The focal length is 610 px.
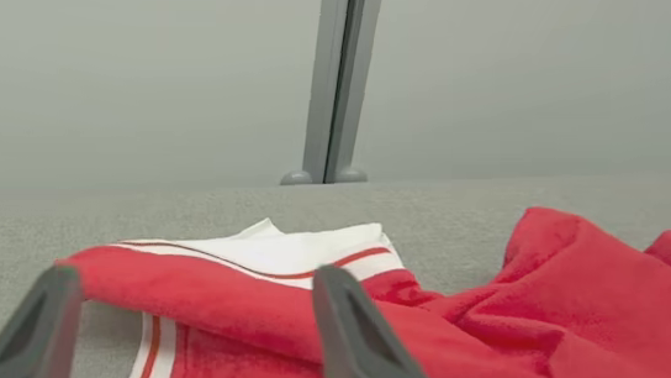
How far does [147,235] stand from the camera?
0.338 meters

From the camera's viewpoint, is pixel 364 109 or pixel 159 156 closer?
pixel 159 156

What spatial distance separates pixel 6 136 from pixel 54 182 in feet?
0.236

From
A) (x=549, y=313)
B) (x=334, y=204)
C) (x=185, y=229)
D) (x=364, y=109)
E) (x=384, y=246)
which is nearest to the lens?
(x=549, y=313)

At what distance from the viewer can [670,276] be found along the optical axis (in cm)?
29.0

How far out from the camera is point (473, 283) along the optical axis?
325mm

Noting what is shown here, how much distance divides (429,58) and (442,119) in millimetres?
79

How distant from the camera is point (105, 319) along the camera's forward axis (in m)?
0.258

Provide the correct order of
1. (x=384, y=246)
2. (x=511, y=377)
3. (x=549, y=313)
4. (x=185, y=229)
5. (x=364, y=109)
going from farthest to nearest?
(x=364, y=109) → (x=185, y=229) → (x=384, y=246) → (x=549, y=313) → (x=511, y=377)

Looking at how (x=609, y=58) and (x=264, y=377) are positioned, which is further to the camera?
(x=609, y=58)

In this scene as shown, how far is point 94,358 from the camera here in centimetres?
23.5

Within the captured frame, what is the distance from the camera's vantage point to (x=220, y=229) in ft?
1.170

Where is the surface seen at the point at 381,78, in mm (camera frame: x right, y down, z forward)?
(48, -124, 722)

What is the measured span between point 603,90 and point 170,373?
0.725 metres

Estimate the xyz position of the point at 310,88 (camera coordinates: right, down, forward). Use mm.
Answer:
(-31, -112, 695)

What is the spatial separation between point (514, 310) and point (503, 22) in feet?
1.753

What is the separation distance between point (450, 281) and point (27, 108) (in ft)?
1.606

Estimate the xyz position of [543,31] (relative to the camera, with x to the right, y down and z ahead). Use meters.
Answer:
(0.228, -0.175, 0.755)

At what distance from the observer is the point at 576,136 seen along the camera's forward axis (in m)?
0.840

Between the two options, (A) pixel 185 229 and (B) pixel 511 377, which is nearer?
(B) pixel 511 377

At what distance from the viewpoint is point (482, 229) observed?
1.277 feet

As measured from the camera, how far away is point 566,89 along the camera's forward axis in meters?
0.801

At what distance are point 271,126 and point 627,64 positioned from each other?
435 millimetres
